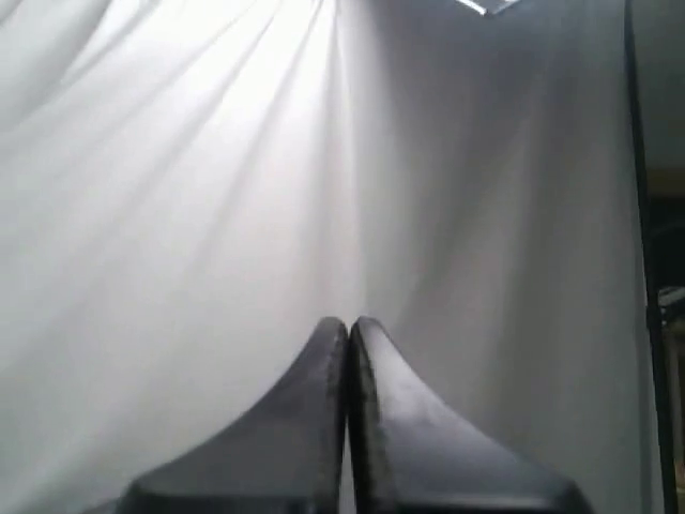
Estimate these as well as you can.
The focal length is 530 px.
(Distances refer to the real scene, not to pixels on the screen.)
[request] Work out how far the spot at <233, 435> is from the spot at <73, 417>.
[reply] 36.7 inches
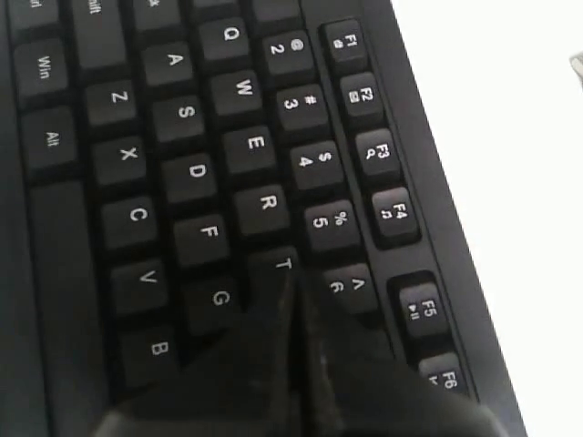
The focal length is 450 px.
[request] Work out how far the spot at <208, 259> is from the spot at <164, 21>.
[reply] 3.0 inches
